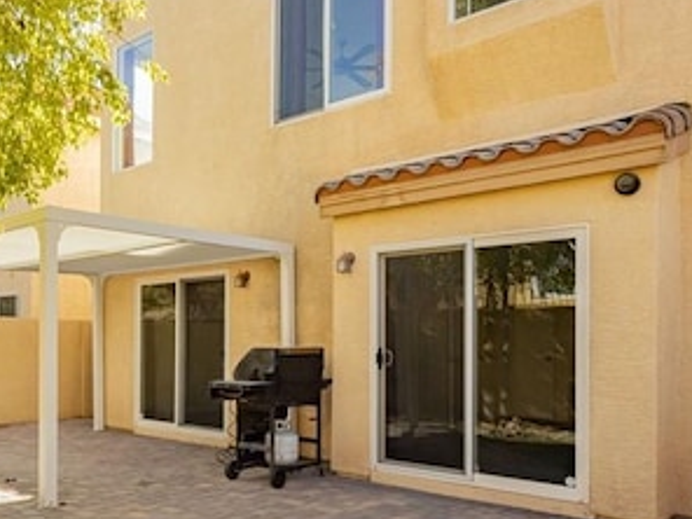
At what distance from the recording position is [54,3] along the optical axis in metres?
7.03

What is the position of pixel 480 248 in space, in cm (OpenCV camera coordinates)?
(152, -10, 917)

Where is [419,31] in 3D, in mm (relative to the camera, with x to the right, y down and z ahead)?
(931, -3127, 10869)

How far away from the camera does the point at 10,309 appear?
75.6ft

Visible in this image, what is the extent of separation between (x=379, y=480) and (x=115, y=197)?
8650 mm

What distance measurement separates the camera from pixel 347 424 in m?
10.1

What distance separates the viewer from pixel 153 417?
13798 mm

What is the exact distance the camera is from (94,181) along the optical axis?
71.3 ft

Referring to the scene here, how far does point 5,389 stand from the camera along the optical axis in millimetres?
15490

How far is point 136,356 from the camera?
46.5 ft

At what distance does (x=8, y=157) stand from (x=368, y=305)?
5050mm

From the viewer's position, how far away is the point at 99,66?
24.4ft

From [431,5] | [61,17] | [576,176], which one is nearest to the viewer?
[61,17]

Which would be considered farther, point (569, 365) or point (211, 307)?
point (211, 307)

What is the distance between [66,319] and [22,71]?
12.8 m

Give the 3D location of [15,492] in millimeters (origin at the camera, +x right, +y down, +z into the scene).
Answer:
(-4166, 2938, 8570)

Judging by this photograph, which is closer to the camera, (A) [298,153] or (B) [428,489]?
(B) [428,489]

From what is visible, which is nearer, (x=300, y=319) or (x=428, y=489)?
(x=428, y=489)

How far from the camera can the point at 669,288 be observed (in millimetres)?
8348

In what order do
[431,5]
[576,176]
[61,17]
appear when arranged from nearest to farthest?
[61,17], [576,176], [431,5]

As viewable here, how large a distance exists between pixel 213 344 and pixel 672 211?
7459mm

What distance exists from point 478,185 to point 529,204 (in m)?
0.60

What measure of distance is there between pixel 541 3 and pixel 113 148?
9.36 metres
